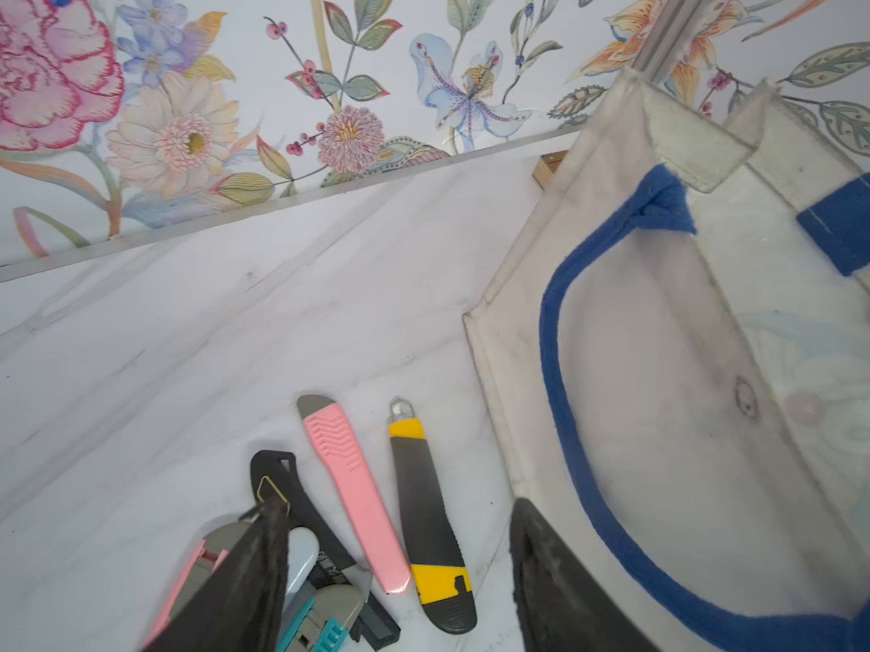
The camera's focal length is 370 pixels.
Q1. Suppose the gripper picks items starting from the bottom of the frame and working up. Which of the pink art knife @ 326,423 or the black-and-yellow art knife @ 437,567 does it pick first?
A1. the black-and-yellow art knife

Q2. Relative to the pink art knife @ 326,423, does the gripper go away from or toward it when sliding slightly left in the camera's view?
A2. toward

